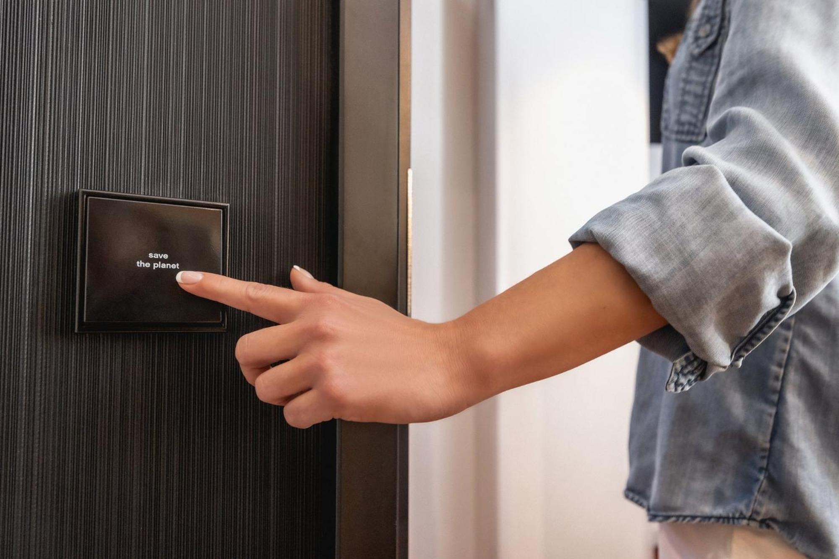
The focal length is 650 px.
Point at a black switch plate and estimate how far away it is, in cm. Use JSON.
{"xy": [146, 262], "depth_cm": 38.0}
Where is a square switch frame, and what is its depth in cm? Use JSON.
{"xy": [140, 325], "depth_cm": 37.8}
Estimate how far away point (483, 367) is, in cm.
31.9
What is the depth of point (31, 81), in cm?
36.0
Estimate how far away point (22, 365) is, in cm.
35.5
